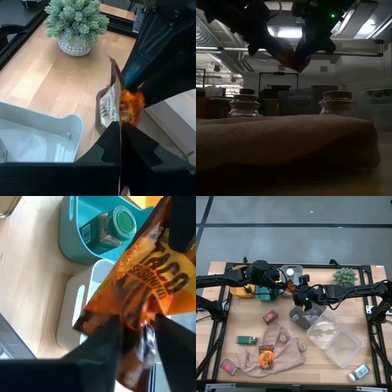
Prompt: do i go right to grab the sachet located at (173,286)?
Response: Yes

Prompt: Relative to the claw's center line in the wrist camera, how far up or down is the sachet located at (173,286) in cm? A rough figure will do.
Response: 2 cm up

